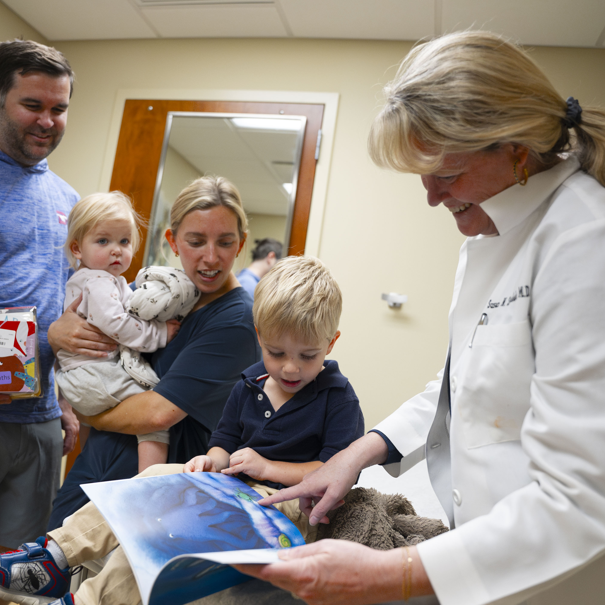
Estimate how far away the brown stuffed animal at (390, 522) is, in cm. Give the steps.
Endpoints: (329, 511), (448, 530)
Actual size ≈ 22.6 cm
Apparent size = √((448 − 329)² + (530 − 511)²) = 121 px
Focal length ≈ 540 px
Depth = focal length × actual size / apparent size = 540 × 22.6 / 121 = 100.9 cm
